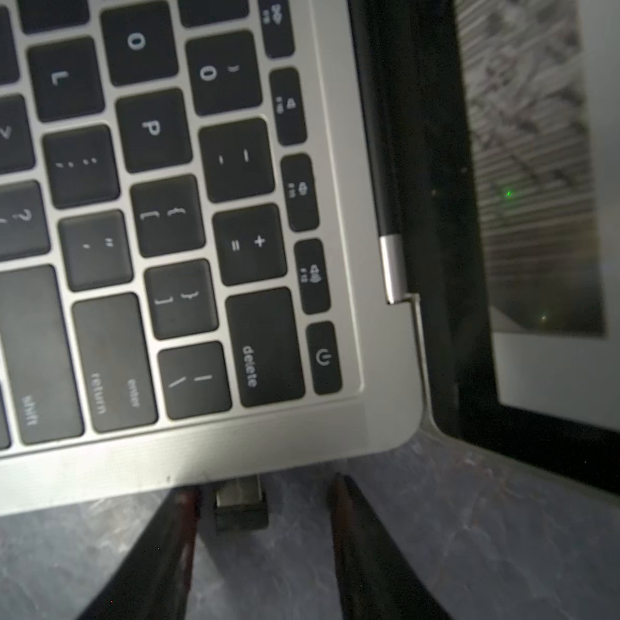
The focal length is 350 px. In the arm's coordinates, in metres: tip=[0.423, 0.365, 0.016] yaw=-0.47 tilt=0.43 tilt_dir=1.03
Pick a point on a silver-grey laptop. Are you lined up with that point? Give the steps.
Silver-grey laptop: pixel (73, 282)
Going straight down, the gripper lands at: (262, 499)
Offset right in the image ≈ -0.047 m
Offset up in the image ≈ 0.055 m
Image right, in the arm's axes = (cos(yaw), sin(yaw)) = (cos(-0.47), sin(-0.47)) = (0.892, -0.453)
Image up, in the arm's axes = (-sin(yaw), cos(yaw)) = (0.453, 0.892)
Move = offset right * image right + offset up * image up = -0.047 * (0.892, -0.453) + 0.055 * (0.453, 0.892) = (-0.017, 0.070) m
Goal = tip + move = (0.423, 0.365) + (-0.017, 0.070) = (0.406, 0.435) m
Length of the move = sqrt((-0.017)^2 + 0.070^2) = 0.072 m
Lined up (within 0.02 m)? 0.072 >= 0.02, so no
